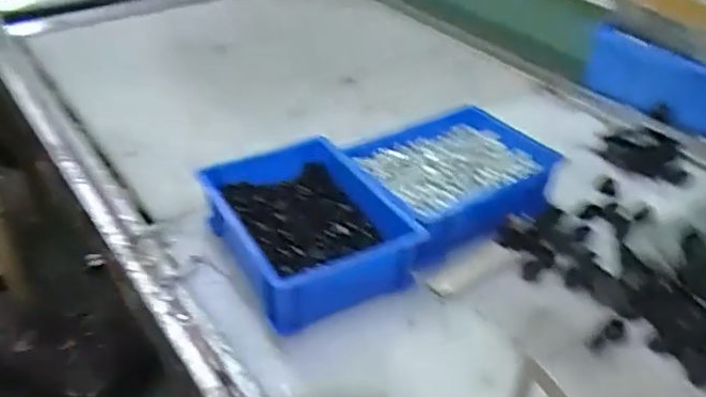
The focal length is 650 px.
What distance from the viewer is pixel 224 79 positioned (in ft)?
3.381

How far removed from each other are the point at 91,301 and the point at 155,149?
0.647m

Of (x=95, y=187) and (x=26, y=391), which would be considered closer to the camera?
(x=95, y=187)

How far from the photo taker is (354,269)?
0.537 metres

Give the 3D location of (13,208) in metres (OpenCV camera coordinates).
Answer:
(-0.797, 0.024, 1.495)

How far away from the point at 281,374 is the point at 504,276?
236 millimetres

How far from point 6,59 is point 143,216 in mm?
466

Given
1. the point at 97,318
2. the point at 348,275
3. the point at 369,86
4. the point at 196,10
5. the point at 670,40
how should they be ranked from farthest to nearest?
the point at 97,318 > the point at 196,10 > the point at 369,86 > the point at 670,40 > the point at 348,275

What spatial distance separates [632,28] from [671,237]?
0.382 m

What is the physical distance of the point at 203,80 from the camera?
3.455 feet

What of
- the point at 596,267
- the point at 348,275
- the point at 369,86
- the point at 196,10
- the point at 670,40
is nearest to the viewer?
the point at 348,275

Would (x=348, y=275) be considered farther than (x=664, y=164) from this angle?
No

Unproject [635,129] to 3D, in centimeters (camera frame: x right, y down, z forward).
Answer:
(34.8, -8.4, 81.6)

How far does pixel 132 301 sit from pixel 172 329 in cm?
8.3

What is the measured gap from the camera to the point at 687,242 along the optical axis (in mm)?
600

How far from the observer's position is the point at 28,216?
58.88 inches

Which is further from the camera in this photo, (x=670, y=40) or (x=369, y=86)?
(x=369, y=86)

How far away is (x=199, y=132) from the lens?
1103mm

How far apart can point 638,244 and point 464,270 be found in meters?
0.164

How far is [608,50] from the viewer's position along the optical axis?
928mm

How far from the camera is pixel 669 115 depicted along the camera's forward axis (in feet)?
2.906

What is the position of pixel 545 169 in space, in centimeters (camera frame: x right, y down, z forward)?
(19.6, -2.9, 67.0)

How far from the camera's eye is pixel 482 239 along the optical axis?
654 mm
